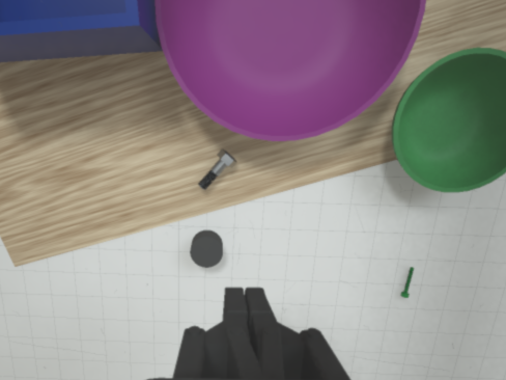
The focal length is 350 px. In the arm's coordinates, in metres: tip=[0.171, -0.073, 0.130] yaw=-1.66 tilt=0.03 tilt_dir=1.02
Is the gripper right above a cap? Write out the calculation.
Cap: at (206, 248)
Where the gripper would land: (233, 232)
Error right in the image ≈ -0.019 m
Error up in the image ≈ -0.008 m
Image right, in the arm's axes = (cos(yaw), sin(yaw)) = (cos(-1.66), sin(-1.66)) = (-0.089, -0.996)
Image up, in the arm's axes = (-sin(yaw), cos(yaw)) = (0.996, -0.089)
Move = error right · image right + error up · image up = -0.019 · (-0.089, -0.996) + (-0.008) · (0.996, -0.089) = (-0.006, 0.020) m
Target = tip + move = (0.171, -0.073) + (-0.006, 0.020) = (0.165, -0.053) m
Length of the move = √((-0.006)² + 0.020²) = 0.021 m
Lined up (within 0.02 m)? 0.021 ≥ 0.02, so no
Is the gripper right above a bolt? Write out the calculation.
Bolt: at (218, 168)
Where the gripper would land: (233, 232)
Error right in the image ≈ -0.013 m
Error up in the image ≈ 0.050 m
Image right, in the arm's axes = (cos(yaw), sin(yaw)) = (cos(-1.66), sin(-1.66)) = (-0.089, -0.996)
Image up, in the arm's axes = (-sin(yaw), cos(yaw)) = (0.996, -0.089)
Move = error right · image right + error up · image up = -0.013 · (-0.089, -0.996) + 0.050 · (0.996, -0.089) = (0.051, 0.008) m
Target = tip + move = (0.171, -0.073) + (0.051, 0.008) = (0.222, -0.065) m
Length of the move = √(0.051² + 0.008²) = 0.052 m
Lined up (within 0.02 m)? 0.052 ≥ 0.02, so no
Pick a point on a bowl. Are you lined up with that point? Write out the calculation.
Bowl: at (287, 41)
Where the gripper would land: (233, 232)
Error right in the image ≈ 0.030 m
Error up in the image ≈ 0.131 m
Image right, in the arm's axes = (cos(yaw), sin(yaw)) = (cos(-1.66), sin(-1.66)) = (-0.089, -0.996)
Image up, in the arm's axes = (-sin(yaw), cos(yaw)) = (0.996, -0.089)
Move = error right · image right + error up · image up = 0.030 · (-0.089, -0.996) + 0.131 · (0.996, -0.089) = (0.128, -0.042) m
Target = tip + move = (0.171, -0.073) + (0.128, -0.042) = (0.299, -0.115) m
Length of the move = √(0.128² + (-0.042)²) = 0.135 m
Lined up (within 0.02 m)? 0.135 ≥ 0.02, so no
